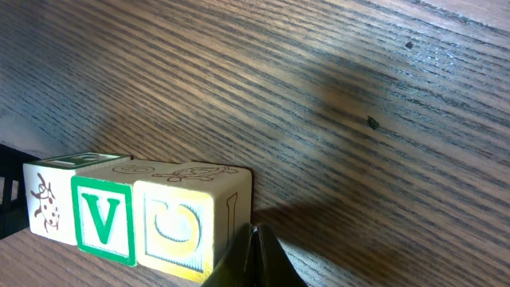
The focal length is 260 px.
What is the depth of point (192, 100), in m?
0.109
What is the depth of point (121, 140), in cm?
12.4
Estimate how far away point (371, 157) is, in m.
0.089
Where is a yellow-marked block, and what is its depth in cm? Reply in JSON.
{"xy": [192, 202], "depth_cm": 7.8}
